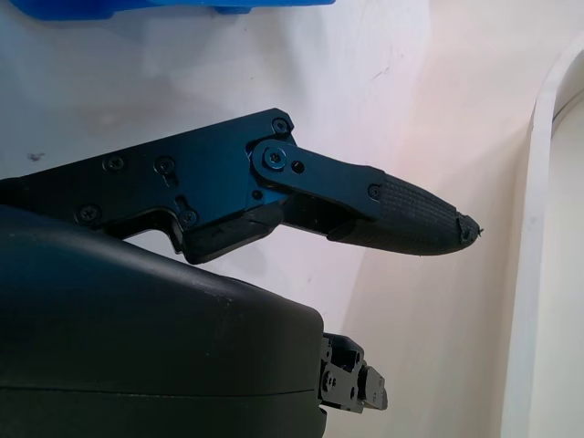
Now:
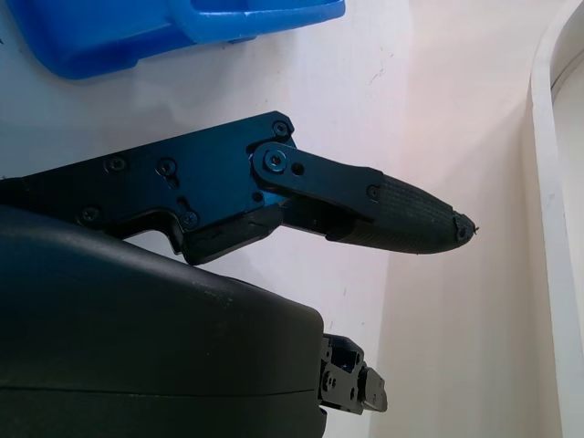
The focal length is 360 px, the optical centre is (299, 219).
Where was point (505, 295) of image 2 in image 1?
[474, 309]
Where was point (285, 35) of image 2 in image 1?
[284, 14]
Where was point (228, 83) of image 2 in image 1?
[214, 52]
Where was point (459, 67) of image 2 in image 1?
[470, 80]
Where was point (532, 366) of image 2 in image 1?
[487, 381]
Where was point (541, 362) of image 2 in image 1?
[495, 378]
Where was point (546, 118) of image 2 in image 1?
[542, 143]
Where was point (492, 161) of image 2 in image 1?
[485, 178]
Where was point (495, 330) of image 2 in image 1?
[459, 342]
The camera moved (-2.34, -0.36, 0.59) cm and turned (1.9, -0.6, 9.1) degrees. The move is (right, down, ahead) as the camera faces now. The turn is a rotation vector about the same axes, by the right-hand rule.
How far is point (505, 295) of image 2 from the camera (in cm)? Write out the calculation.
Same point in image 1: (474, 309)
Lens distortion: small
Without the rotation = (474, 309) rotated by (-1.9, 0.6, -9.1) degrees = (493, 293)
Shift in x = 493 - 505 = -12 px
Pixels from centre = 493 - 299 = 194 px
Depth = (focal length · move right - pixels from centre · move ahead) / shift = (360 · (-2.34) - 194 · 0.59) / (-12) = (-842.4 - 114.46) / (-12) = -956.86 / (-12) = 79.7 cm
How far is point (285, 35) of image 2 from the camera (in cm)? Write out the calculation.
Same point in image 1: (284, 14)
Lens distortion: small
Without the rotation = (284, 14) rotated by (-1.9, 0.6, -9.1) degrees = (257, 34)
Shift in x = 257 - 285 = -28 px
Pixels from centre = 257 - 299 = -42 px
Depth = (focal length · move right - pixels from centre · move ahead) / shift = (360 · (-2.34) - (-42) · 0.59) / (-28) = (-842.4 - (-24.78)) / (-28) = -817.62 / (-28) = 29.2 cm
